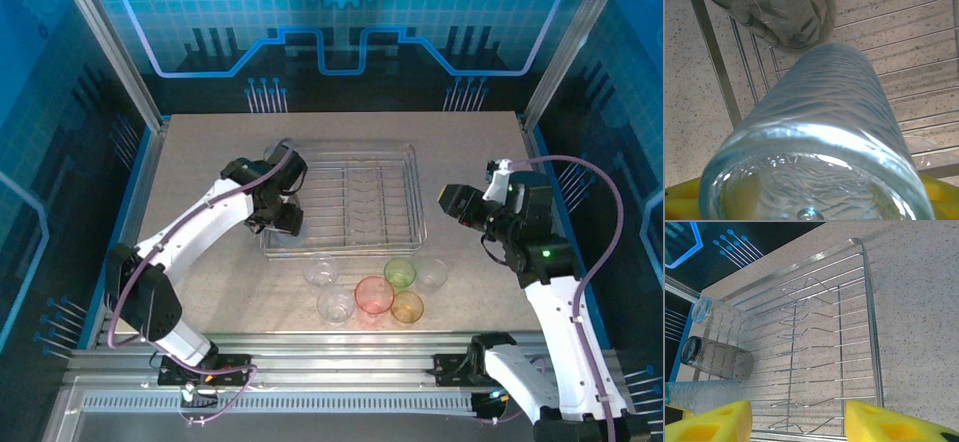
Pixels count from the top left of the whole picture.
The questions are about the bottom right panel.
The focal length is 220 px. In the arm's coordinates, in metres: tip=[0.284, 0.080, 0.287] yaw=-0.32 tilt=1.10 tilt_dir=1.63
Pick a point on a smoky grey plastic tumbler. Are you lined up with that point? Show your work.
Smoky grey plastic tumbler: at (717, 359)
Spot straight below the gripper: (919, 438)
Error right in the picture ≈ -0.319 m
Error up in the picture ≈ 0.155 m
Picture right, in the arm's axes = (cos(yaw), sin(yaw)) = (cos(-0.32), sin(-0.32)) = (0.949, -0.315)
Picture up, in the arm's axes = (-sin(yaw), cos(yaw)) = (0.315, 0.949)
Move = error right × picture right + error up × picture up = -0.319 × (0.949, -0.315) + 0.155 × (0.315, 0.949) = (-0.254, 0.248) m
Goal = tip + move = (0.284, 0.080) + (-0.254, 0.248) = (0.030, 0.328) m
Distance to move = √((-0.254)² + 0.248²) = 0.355 m
Lined up (within 0.02 m)? 0.355 ≥ 0.02, so no
